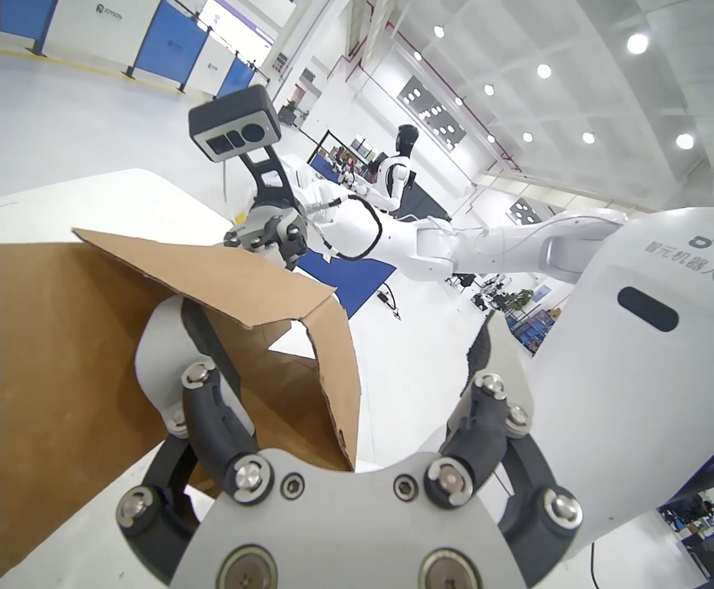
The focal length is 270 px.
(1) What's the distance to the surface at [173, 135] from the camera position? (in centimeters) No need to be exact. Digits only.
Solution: 275
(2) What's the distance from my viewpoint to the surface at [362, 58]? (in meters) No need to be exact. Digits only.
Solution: 7.26
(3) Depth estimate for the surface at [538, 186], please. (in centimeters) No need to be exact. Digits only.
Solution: 800
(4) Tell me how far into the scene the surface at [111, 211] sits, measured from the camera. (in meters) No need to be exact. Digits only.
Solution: 0.45
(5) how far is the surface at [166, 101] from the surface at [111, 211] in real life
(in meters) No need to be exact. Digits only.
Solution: 4.28
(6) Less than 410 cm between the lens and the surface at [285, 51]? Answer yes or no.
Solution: No
